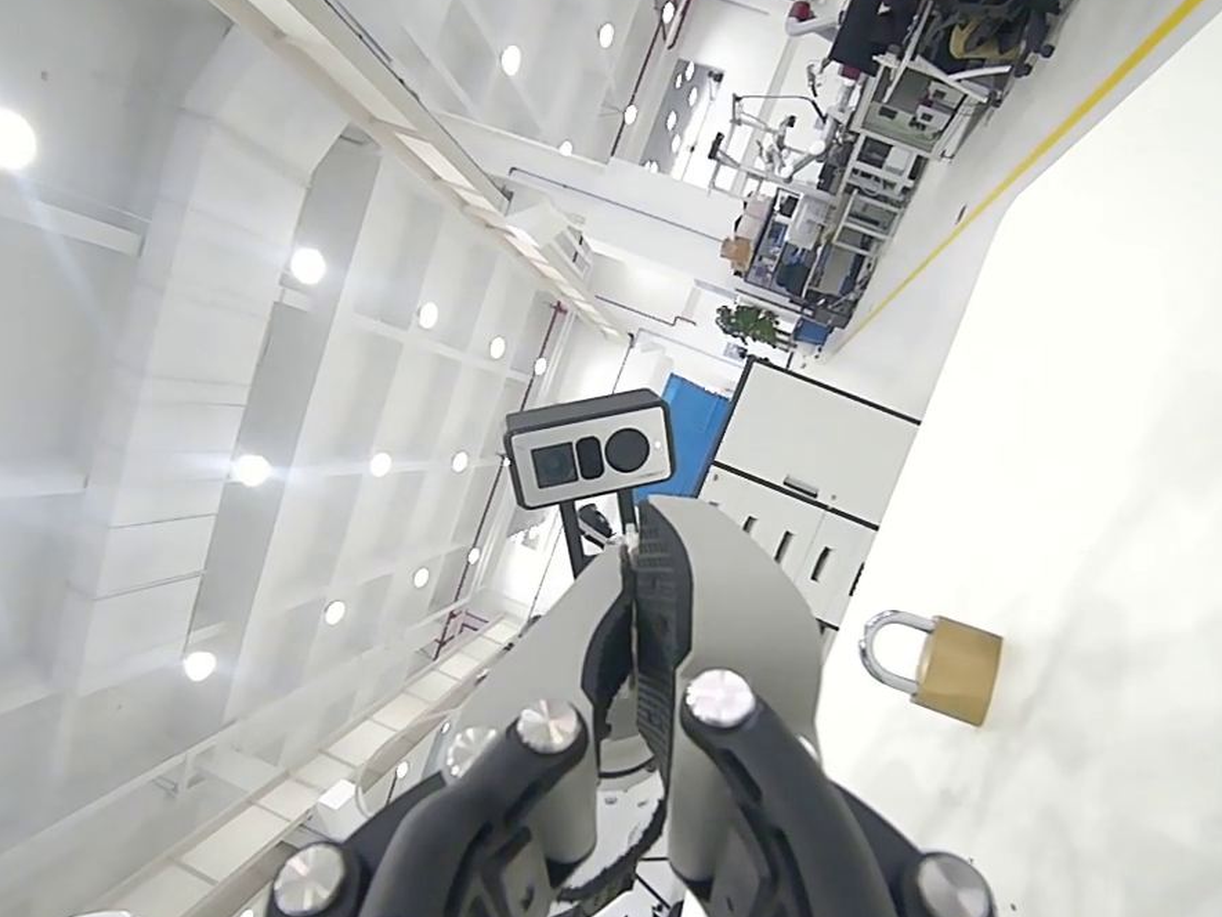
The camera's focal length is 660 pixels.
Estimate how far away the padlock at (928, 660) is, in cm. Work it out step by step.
Physical size ≈ 4.3 cm
Opposite edges: (915, 702), (942, 617)
Size in pixels = sqrt((942 - 915)^2 + (702 - 617)^2) = 89 px
Depth = focal length * physical size / size in pixels = 660 * 4.3 / 89 = 31.9 cm
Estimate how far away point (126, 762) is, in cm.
389.9
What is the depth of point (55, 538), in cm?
308.7
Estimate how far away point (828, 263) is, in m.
5.814
